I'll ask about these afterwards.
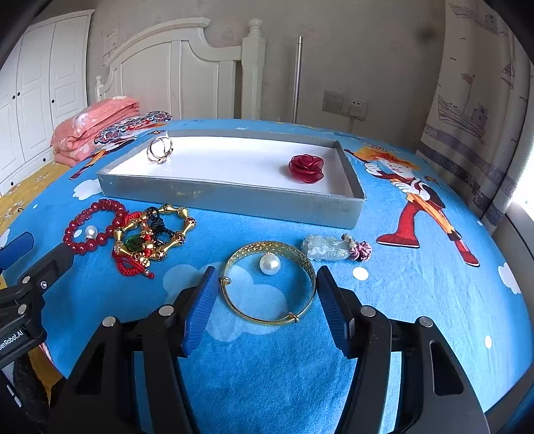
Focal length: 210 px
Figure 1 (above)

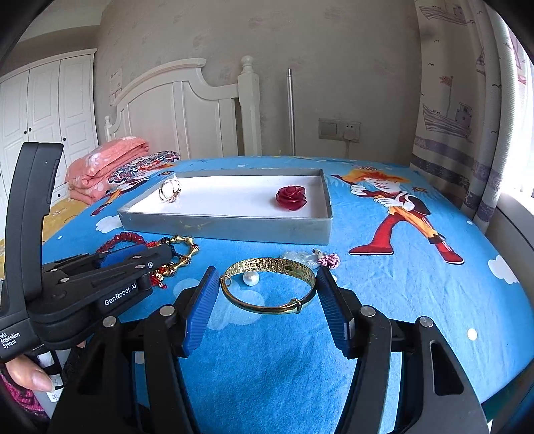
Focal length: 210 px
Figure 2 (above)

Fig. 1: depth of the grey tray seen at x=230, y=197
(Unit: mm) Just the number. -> 172
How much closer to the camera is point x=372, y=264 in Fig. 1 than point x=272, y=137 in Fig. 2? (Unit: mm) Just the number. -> 756
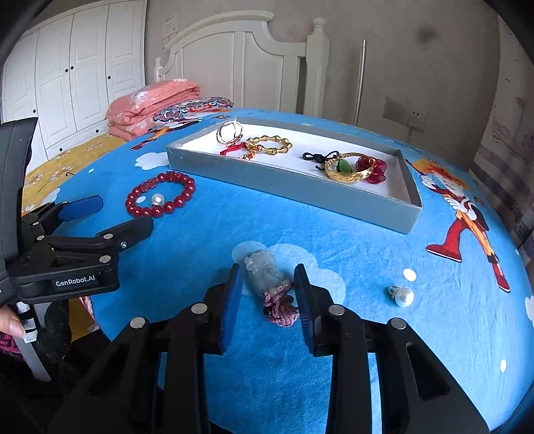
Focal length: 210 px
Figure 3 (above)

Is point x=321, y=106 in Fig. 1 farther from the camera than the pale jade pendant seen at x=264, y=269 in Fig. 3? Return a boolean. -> True
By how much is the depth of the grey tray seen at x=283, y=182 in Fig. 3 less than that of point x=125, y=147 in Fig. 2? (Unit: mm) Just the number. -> 819
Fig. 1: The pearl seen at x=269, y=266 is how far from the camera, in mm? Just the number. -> 130
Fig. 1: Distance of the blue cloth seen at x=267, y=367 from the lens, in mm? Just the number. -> 87
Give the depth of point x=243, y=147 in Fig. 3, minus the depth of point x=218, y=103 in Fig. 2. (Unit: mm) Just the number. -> -565
